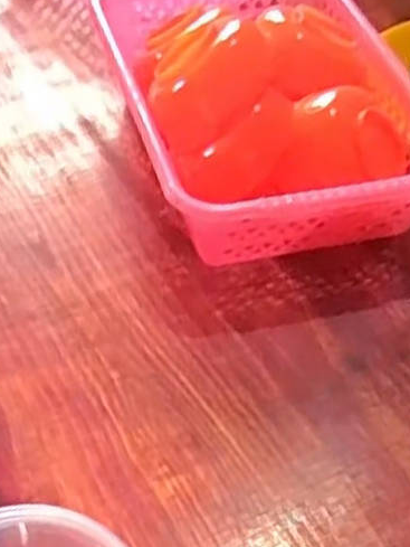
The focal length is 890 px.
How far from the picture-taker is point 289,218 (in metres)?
0.60

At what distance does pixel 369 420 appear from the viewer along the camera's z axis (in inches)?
21.46

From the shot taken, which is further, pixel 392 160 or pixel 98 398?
pixel 392 160

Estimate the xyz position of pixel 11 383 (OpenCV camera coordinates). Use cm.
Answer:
(-12.3, 7.0, 56.2)

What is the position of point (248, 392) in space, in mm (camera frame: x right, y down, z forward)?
(28, 76, 562)

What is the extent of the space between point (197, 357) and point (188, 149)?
16.4 cm

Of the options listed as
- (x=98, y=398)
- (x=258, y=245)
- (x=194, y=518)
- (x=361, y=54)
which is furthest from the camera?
(x=361, y=54)

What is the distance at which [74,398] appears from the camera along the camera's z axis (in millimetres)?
555

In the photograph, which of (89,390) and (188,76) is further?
(188,76)

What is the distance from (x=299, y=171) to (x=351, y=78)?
10.5 centimetres

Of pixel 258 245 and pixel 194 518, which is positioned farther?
pixel 258 245

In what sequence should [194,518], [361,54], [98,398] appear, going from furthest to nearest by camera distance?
1. [361,54]
2. [98,398]
3. [194,518]

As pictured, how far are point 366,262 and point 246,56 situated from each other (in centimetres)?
16.9

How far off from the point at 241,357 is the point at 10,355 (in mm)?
151

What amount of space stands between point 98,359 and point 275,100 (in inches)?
8.67

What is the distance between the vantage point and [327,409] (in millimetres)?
550

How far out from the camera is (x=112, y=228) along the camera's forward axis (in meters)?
0.67

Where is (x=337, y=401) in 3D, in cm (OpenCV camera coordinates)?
(8.4, 8.1, 55.6)

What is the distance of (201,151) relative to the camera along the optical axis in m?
0.66

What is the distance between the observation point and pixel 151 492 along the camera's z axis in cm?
50.6

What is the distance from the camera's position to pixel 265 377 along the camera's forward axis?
0.57 metres

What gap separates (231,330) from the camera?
1.970ft

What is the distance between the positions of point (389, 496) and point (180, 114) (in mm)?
313
